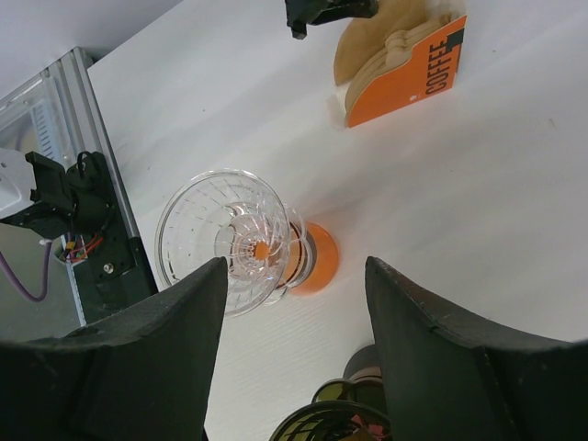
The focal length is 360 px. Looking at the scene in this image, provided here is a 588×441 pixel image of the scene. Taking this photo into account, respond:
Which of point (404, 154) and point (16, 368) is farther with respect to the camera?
point (404, 154)

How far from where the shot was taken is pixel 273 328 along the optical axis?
0.442m

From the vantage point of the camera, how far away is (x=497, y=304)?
14.81 inches

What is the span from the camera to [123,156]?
55.4 centimetres

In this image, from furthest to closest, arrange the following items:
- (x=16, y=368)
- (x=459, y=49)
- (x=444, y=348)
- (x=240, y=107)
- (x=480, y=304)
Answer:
(x=240, y=107)
(x=480, y=304)
(x=459, y=49)
(x=444, y=348)
(x=16, y=368)

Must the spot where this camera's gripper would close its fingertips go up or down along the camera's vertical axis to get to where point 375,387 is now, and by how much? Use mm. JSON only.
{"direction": "down", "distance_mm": 109}

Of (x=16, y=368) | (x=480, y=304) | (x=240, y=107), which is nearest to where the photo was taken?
(x=16, y=368)

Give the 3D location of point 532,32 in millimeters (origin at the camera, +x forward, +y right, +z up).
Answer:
(407, 269, 218)

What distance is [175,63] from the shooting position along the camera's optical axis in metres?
0.551

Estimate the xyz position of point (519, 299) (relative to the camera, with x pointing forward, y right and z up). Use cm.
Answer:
(37.1, 23.1, -8.0)

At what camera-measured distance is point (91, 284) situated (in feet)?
1.727

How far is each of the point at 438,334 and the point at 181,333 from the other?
0.061 m

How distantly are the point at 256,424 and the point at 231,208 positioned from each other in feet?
0.992

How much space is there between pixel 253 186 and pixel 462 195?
262 millimetres

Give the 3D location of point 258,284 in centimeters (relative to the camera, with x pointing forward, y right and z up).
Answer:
(24.4, -2.7, -4.2)

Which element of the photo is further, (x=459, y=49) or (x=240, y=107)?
(x=240, y=107)

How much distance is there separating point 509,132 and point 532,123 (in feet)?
0.081

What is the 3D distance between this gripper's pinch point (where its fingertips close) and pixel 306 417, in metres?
0.119

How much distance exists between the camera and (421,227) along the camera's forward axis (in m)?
0.410

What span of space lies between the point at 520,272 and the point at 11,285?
731mm

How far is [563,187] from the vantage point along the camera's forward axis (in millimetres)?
375

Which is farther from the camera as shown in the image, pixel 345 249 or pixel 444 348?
pixel 345 249

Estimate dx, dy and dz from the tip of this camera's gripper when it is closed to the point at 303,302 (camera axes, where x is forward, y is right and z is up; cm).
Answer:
(28.7, 0.8, -8.0)

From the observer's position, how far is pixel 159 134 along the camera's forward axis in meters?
0.540

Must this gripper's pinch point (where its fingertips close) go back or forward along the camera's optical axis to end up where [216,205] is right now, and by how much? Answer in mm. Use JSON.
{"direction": "forward", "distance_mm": 121}

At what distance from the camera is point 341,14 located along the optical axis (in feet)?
1.085

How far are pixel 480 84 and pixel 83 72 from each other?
0.617 metres
